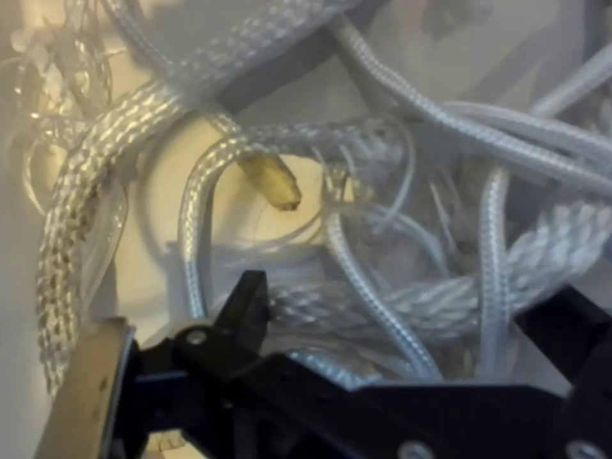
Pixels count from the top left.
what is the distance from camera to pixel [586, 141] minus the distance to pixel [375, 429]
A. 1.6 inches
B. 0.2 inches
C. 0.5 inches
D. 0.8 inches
A

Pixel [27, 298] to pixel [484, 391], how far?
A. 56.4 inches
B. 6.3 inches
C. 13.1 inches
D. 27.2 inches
B

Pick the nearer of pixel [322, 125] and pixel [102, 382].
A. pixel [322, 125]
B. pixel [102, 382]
B

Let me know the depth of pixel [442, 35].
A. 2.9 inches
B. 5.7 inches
B

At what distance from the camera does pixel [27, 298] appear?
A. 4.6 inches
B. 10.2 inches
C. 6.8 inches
C

